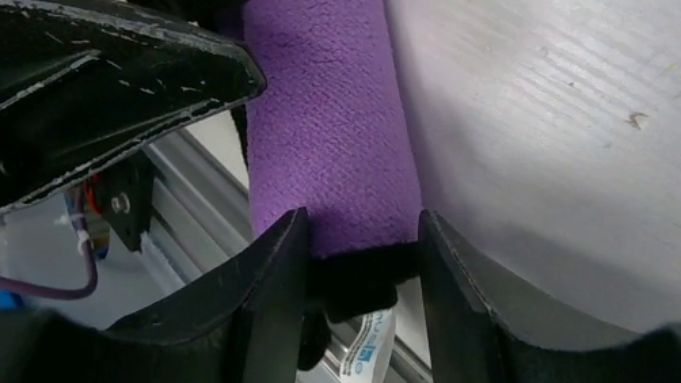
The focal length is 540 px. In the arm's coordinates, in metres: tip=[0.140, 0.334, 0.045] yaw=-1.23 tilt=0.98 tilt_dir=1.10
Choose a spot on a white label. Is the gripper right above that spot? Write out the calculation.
White label: pixel (364, 345)
Where the gripper would land: (368, 220)
Error right in the image ≈ -0.011 m
Error up in the image ≈ -0.048 m
Image right, in the arm's axes = (cos(yaw), sin(yaw)) = (cos(-1.23), sin(-1.23)) = (0.334, -0.942)
Image up, in the arm's axes = (-sin(yaw), cos(yaw)) = (0.942, 0.334)
Move = error right × image right + error up × image up = -0.011 × (0.334, -0.942) + (-0.048) × (0.942, 0.334) = (-0.049, -0.006) m
Goal = tip + move = (0.140, 0.334) + (-0.049, -0.006) = (0.091, 0.328) m
Length of the move = √((-0.049)² + (-0.006)²) = 0.049 m
Lined up (within 0.02 m)? 0.049 ≥ 0.02, so no
